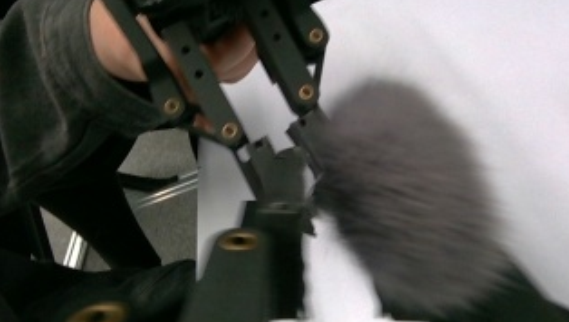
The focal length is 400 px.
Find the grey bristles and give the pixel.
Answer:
[415, 205]

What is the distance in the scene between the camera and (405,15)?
37.6cm

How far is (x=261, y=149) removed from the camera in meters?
0.151

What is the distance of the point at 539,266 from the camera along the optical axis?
19.2 centimetres

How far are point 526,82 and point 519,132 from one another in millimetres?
48

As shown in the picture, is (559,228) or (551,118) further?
(551,118)

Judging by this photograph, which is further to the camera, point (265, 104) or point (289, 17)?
point (265, 104)

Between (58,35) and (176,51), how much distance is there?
13.0 centimetres

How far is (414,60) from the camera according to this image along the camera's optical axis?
0.329 metres

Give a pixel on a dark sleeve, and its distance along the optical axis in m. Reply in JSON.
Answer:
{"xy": [19, 114], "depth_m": 0.278}

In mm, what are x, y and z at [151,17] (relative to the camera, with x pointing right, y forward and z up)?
(-52, 152, 56)

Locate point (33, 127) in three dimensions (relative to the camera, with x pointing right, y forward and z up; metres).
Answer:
(-0.179, 0.283, 0.024)

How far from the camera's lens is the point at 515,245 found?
7.99 inches

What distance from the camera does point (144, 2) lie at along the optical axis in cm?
14.8

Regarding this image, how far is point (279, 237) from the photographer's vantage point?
7.7 cm

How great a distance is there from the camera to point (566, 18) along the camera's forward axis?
0.962ft

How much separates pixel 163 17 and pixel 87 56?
0.339ft

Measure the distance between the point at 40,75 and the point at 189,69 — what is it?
0.169 metres
